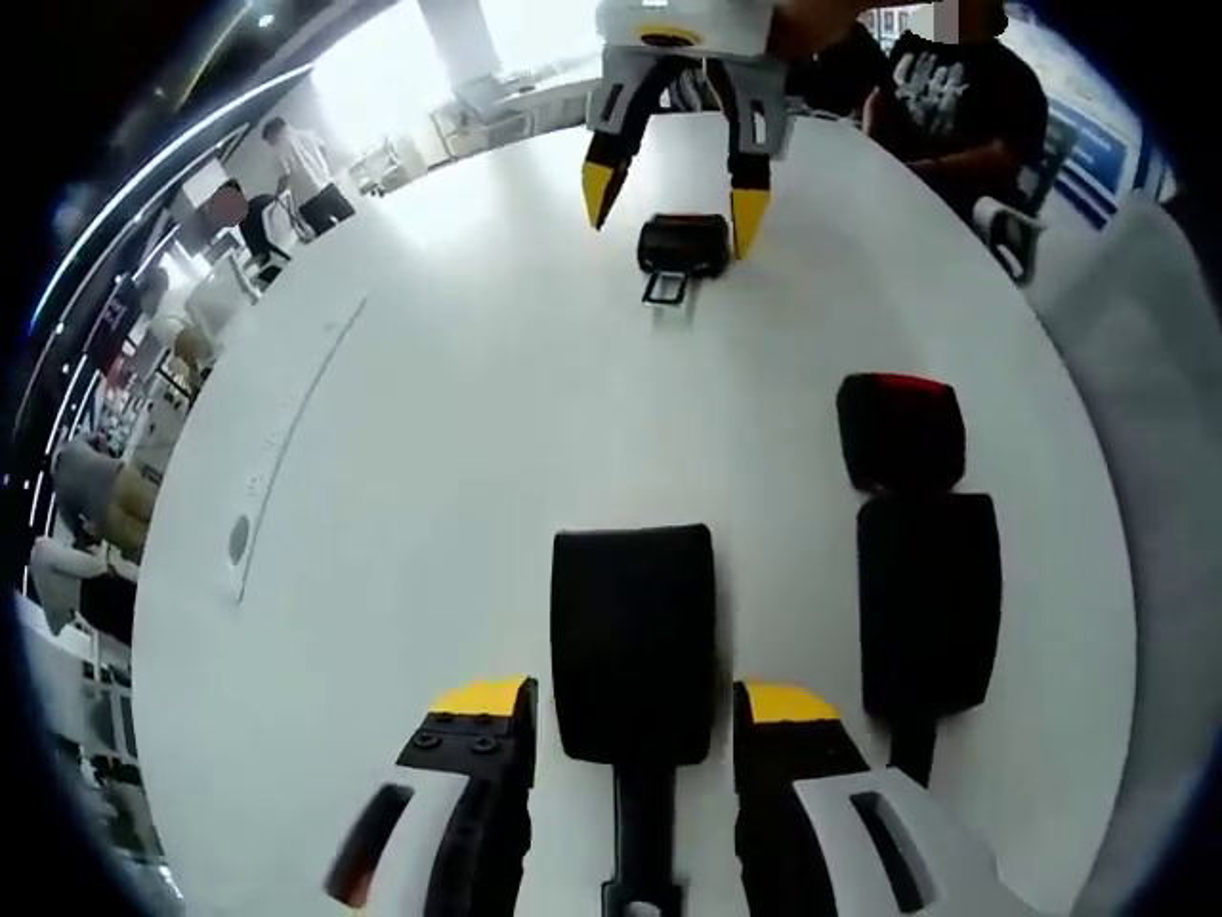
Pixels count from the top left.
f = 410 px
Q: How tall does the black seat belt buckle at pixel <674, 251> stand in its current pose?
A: 1.2 in
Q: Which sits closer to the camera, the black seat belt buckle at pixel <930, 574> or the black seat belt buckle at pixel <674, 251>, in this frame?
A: the black seat belt buckle at pixel <930, 574>
